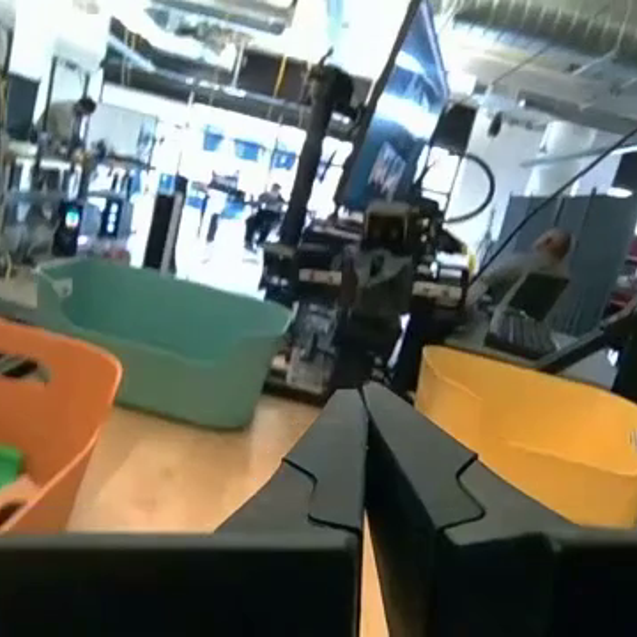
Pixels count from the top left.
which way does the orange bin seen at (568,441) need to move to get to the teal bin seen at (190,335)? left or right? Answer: left
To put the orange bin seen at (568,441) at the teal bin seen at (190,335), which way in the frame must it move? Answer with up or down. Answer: up
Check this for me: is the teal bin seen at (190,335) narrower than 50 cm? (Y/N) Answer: Y
